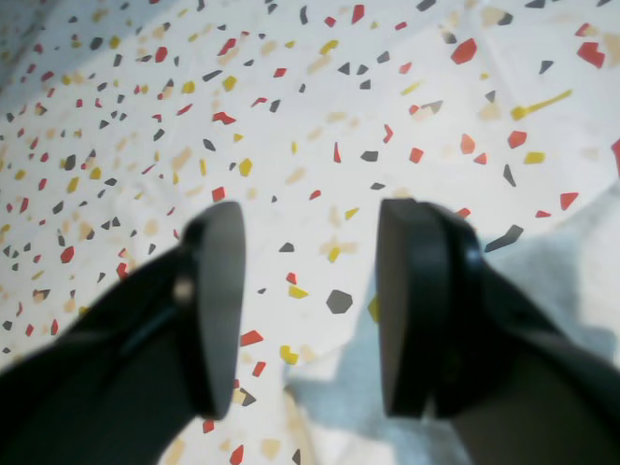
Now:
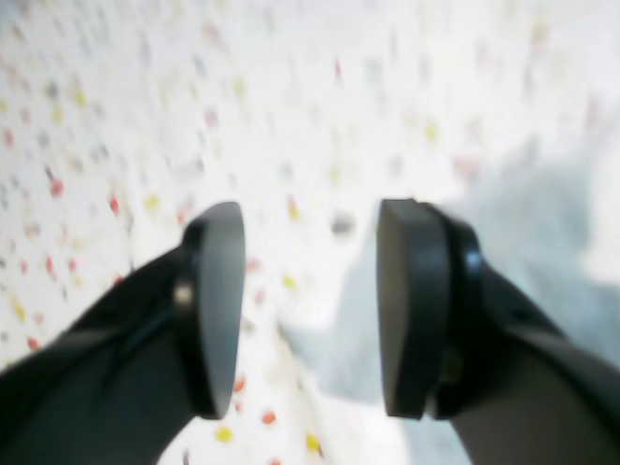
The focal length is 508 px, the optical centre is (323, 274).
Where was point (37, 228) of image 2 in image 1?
[45, 292]
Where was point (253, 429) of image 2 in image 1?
out of view
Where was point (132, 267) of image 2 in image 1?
hidden
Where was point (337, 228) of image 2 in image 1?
[336, 303]
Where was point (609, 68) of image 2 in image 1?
[584, 167]
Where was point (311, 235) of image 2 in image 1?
[311, 309]
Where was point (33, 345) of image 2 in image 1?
hidden
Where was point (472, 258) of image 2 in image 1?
on the gripper
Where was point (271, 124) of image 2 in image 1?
[276, 204]
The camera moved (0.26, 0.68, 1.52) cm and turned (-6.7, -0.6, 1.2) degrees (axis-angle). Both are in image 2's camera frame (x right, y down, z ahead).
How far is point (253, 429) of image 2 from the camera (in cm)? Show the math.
Same point in image 1: out of view, so can't triangulate
Depth by eye ≈ 26.5 cm
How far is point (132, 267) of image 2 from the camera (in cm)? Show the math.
Same point in image 1: hidden, so can't triangulate
Depth by eye ≈ 31.8 cm
